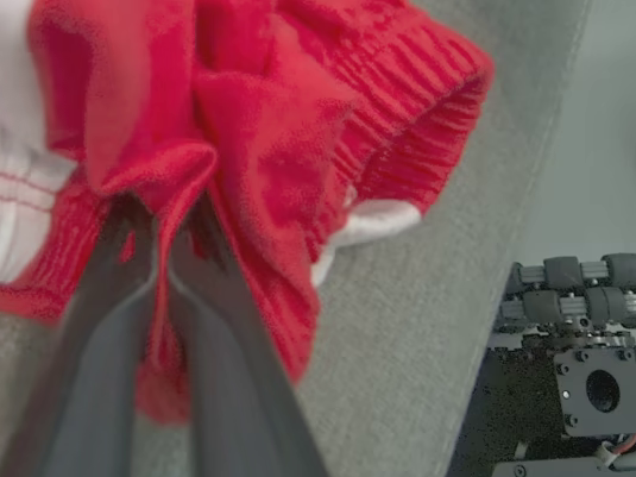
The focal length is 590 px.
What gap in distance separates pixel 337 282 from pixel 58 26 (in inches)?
3.76

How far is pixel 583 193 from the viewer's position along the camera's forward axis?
65.2cm

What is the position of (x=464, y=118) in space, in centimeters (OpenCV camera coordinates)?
(3.0, -2.6, 13.4)

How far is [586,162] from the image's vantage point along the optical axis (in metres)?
0.661

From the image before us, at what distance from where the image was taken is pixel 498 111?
0.188m

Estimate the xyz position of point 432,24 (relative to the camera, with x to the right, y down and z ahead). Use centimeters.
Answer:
(2.3, -4.3, 12.2)

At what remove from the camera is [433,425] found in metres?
0.161

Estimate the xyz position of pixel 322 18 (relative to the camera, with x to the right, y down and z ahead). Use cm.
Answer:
(0.2, -4.3, 11.4)

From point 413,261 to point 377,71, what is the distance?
0.061 meters

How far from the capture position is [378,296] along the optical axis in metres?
0.154

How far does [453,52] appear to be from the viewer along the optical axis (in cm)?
12.2

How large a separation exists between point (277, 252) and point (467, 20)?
119 mm

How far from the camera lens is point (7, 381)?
0.102 m

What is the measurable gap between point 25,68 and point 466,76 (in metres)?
0.087

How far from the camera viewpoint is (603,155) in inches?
26.47

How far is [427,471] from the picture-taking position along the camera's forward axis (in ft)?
0.521

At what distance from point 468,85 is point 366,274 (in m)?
0.050
